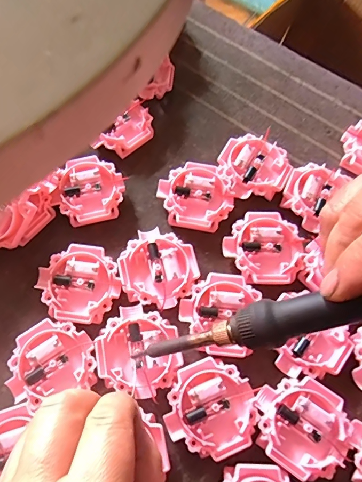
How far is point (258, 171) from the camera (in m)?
0.288
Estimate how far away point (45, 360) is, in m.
0.234
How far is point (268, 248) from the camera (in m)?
0.262
